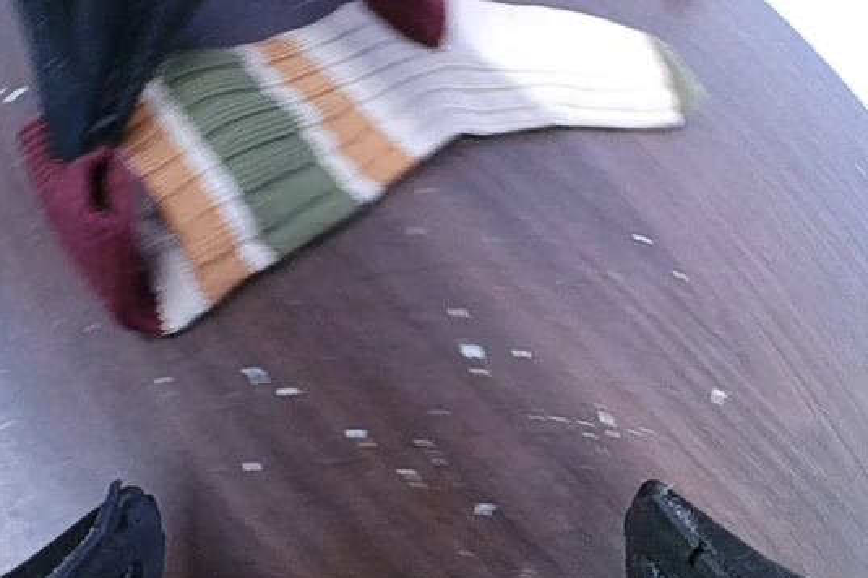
Q1. Taking the maroon cuff located at (x=85, y=194) as the reference point, is the sock located at (x=262, y=143) to the right or to the left in the picture?
A) right
B) left
A1. A

Q2. Down or up in the image: which way moves the gripper toward the maroon cuff located at (x=85, y=194)?
A) up
B) down
A2. A

